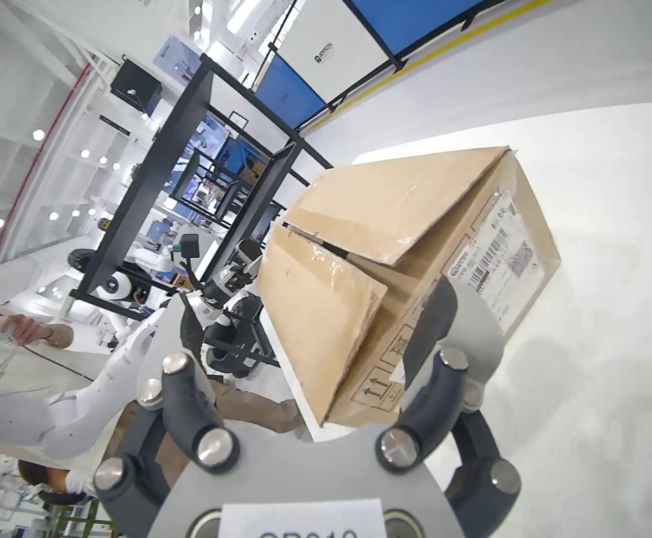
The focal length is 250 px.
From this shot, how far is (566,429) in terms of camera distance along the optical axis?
0.182m

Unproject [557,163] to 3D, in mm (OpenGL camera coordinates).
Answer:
(294, 127, -276)

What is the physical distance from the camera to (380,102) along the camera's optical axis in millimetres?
2325

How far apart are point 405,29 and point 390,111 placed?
77.4cm

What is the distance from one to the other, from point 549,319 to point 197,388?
0.303 m

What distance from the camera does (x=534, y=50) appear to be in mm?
1153

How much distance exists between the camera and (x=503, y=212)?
0.186 m

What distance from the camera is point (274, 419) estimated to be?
985 mm

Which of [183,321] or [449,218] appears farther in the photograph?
[449,218]

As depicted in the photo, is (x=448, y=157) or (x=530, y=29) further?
(x=530, y=29)

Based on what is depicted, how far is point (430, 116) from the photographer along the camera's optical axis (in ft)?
5.324

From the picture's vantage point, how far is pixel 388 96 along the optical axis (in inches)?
88.74

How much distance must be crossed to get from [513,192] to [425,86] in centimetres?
223.9

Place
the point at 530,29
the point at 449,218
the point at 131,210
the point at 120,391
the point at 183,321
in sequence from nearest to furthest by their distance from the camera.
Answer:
the point at 183,321 < the point at 449,218 < the point at 120,391 < the point at 131,210 < the point at 530,29

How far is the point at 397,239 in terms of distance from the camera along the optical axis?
0.621 ft

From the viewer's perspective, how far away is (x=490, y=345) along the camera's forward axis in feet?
0.259

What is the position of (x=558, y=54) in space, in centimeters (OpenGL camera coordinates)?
(118.5, 104.5, -102.6)

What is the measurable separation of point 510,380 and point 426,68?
101.16 inches

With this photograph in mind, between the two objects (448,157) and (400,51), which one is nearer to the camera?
(448,157)

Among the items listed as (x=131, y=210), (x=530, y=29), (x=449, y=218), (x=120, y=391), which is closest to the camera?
(x=449, y=218)

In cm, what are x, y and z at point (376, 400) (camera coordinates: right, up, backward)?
(4.7, -10.8, -19.6)

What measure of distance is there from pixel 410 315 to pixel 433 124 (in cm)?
184.1

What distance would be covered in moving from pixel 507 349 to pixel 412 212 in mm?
181
